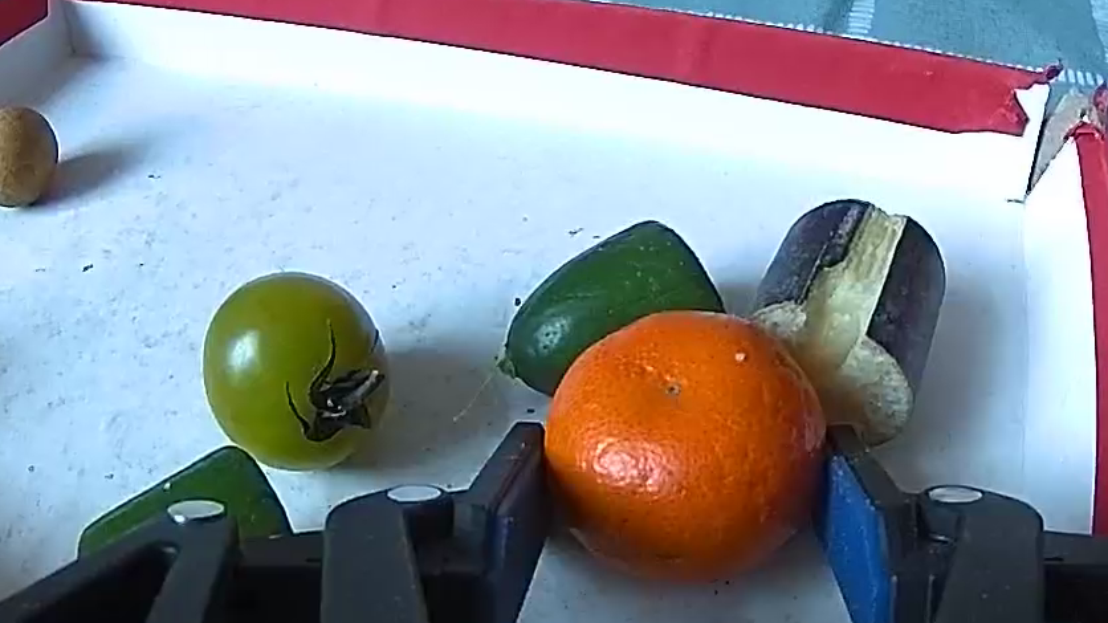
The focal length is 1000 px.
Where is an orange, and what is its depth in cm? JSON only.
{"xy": [680, 431], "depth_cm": 13.1}
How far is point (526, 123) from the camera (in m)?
0.256
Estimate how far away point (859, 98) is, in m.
0.240
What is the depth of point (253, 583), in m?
0.085
